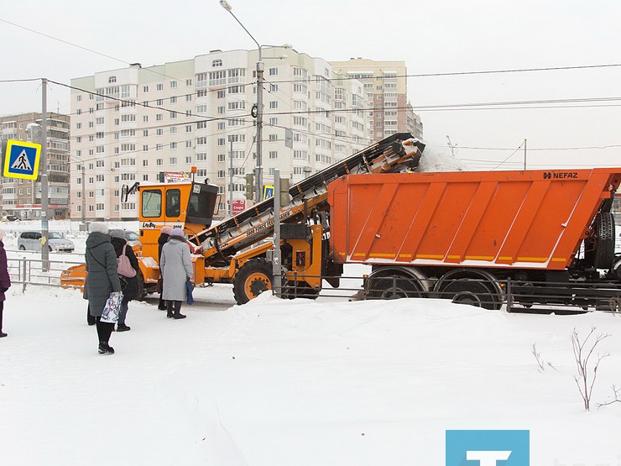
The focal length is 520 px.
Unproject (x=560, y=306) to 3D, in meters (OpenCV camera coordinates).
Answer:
(4.67, 1.38, 9.57)

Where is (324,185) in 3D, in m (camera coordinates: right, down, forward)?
(0.32, -1.09, 12.00)

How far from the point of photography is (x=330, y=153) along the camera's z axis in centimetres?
7205

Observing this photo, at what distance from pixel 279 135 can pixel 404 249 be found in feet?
181

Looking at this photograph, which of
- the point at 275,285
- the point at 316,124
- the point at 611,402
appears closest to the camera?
the point at 611,402

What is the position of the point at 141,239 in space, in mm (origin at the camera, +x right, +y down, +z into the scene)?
(-4201, 167, 12929)

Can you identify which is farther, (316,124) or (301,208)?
(316,124)

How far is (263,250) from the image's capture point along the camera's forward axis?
1211 cm

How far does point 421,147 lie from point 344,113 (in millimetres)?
64794

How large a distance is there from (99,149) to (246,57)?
27930 millimetres

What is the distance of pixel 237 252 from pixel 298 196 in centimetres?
209

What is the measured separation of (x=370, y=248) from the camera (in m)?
10.6

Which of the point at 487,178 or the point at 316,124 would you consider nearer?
the point at 487,178

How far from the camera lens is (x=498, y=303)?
9.11 metres

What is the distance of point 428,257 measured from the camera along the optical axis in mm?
10193

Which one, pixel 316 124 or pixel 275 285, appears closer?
pixel 275 285

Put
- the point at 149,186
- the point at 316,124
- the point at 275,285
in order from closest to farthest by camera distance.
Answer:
the point at 275,285
the point at 149,186
the point at 316,124

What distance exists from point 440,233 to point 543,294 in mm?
2205

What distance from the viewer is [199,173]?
67.8 m

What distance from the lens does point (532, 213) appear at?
942cm

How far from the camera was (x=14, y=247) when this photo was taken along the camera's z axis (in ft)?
119

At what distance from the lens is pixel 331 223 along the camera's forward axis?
11018 mm

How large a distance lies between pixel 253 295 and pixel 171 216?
3.00 metres
